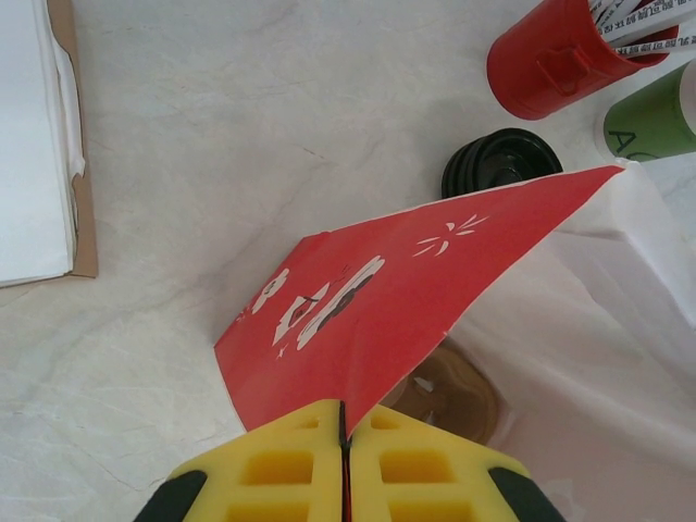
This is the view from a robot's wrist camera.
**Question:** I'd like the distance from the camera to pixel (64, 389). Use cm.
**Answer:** approximately 29.0 cm

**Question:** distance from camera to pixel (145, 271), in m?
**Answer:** approximately 0.310 m

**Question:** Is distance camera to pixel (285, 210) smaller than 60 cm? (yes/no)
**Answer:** yes

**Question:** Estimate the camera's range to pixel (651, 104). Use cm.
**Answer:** approximately 38.2 cm

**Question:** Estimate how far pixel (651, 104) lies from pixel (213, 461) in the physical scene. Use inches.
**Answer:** approximately 18.5 in

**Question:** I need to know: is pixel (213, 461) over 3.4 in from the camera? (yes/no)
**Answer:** no

